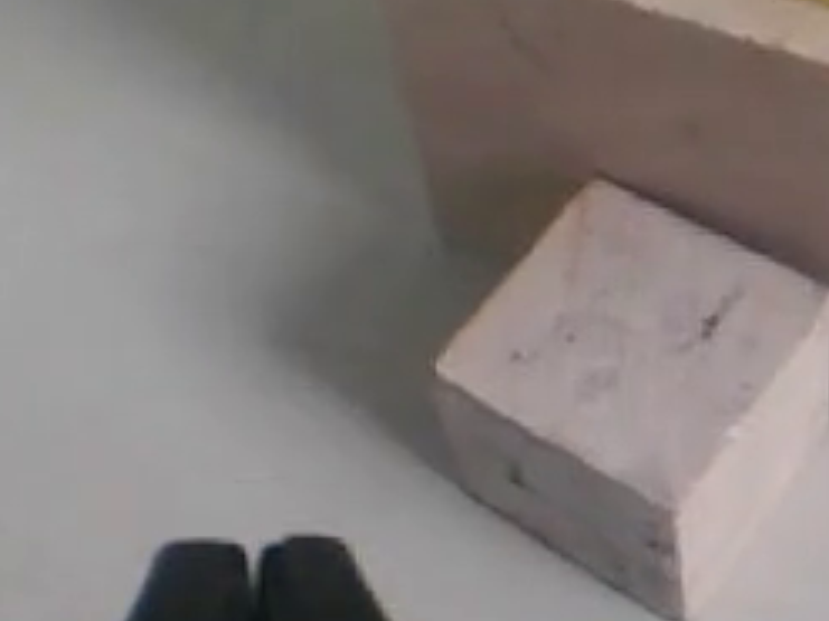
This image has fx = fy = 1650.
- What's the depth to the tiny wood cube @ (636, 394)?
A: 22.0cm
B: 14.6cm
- A: 22.0cm
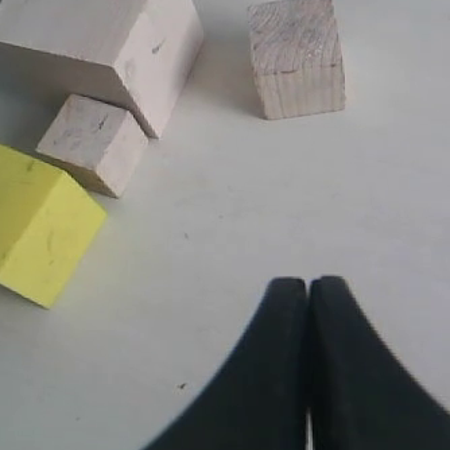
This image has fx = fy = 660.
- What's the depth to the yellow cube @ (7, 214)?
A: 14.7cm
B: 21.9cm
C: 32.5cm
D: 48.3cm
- C: 32.5cm
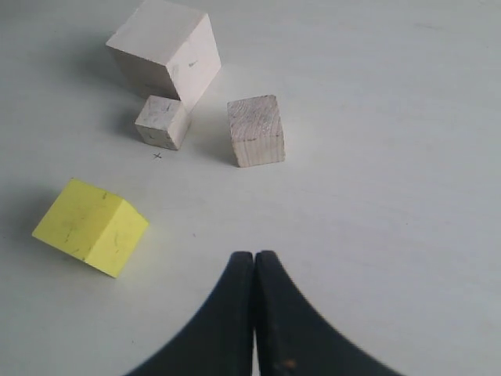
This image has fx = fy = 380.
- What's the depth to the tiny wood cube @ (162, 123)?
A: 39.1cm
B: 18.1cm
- A: 39.1cm
